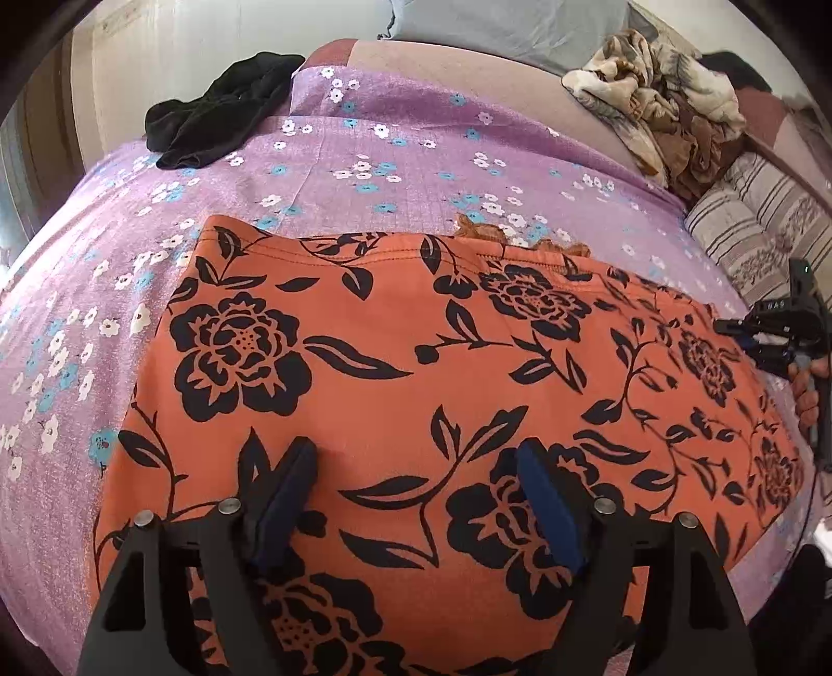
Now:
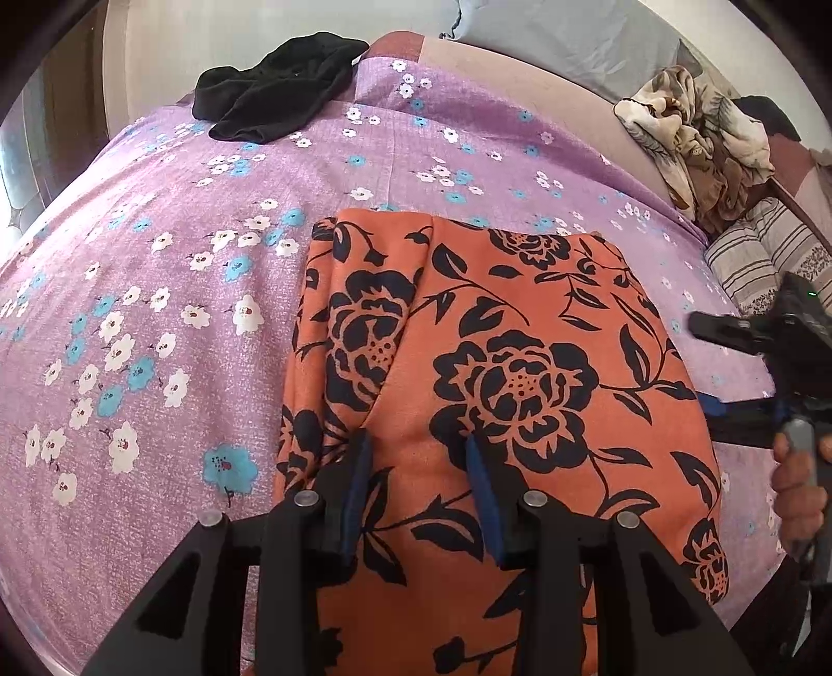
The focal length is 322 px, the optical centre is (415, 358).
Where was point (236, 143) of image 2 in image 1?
[178, 171]
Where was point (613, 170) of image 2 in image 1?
[564, 142]
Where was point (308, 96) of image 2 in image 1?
[243, 116]
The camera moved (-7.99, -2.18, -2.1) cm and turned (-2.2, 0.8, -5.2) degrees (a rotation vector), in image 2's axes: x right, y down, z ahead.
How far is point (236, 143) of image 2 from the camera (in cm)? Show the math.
Match in image 1: (178, 171)
Lens distortion: too large to triangulate
Depth by eye ≈ 30.1 cm
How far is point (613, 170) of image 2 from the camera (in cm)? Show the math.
Match in image 1: (564, 142)
Lens distortion: too large to triangulate
Depth by eye ≈ 45.5 cm
